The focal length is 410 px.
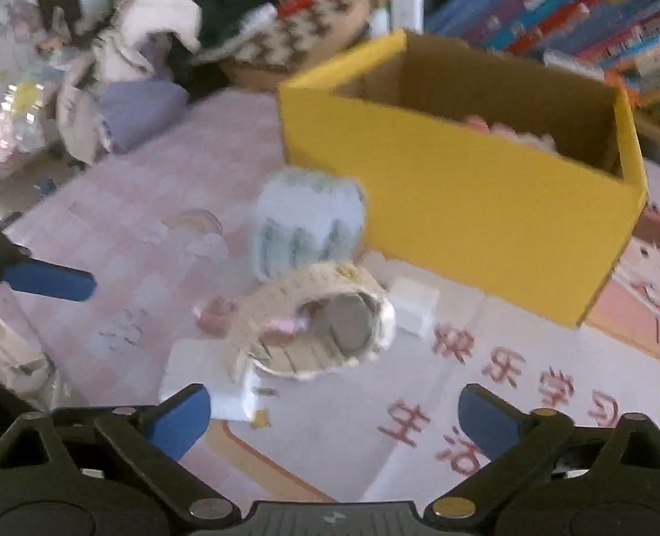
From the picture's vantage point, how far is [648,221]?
0.34 m

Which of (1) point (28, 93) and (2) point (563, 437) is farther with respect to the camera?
(1) point (28, 93)

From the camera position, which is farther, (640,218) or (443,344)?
(640,218)

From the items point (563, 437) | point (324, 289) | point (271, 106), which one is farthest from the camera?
point (271, 106)

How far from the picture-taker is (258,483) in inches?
7.78

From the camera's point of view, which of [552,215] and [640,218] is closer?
[552,215]

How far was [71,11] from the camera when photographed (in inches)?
59.61

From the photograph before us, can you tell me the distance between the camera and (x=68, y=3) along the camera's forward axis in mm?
1485

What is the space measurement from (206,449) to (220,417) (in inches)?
0.82

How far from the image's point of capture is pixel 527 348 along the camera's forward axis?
247 millimetres

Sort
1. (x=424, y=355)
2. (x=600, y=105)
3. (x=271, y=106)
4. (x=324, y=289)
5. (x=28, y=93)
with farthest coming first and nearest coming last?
1. (x=28, y=93)
2. (x=271, y=106)
3. (x=600, y=105)
4. (x=424, y=355)
5. (x=324, y=289)

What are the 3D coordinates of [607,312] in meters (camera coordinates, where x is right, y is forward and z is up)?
(0.211, 0.262, -0.031)

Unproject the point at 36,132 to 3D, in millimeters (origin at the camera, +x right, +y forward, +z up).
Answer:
(-658, 721, 316)

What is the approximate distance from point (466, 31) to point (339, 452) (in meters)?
0.64

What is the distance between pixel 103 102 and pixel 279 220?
432mm

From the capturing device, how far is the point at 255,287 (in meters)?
0.30

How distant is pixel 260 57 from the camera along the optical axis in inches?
20.98

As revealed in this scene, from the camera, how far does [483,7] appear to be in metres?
0.52

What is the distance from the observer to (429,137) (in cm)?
22.6

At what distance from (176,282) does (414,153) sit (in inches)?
7.79

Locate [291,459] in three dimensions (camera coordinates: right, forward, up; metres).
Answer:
(-0.021, 0.207, -0.104)

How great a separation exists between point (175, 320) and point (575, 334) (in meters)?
0.28

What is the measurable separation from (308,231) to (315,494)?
0.468ft
